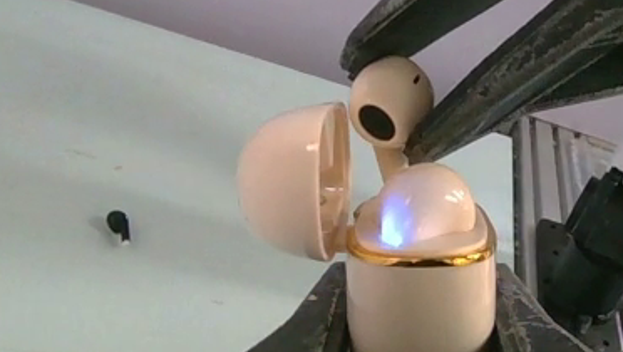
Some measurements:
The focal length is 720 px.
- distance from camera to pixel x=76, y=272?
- Roughly 542 millimeters from the viewpoint.
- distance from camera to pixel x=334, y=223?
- Roughly 127 millimeters from the viewpoint.
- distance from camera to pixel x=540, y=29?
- Roughly 113 millimeters from the viewpoint.
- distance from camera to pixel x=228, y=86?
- Roughly 781 millimeters from the viewpoint.
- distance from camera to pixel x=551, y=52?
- Roughly 113 millimeters from the viewpoint.
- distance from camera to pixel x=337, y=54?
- Roughly 875 millimeters from the viewpoint.
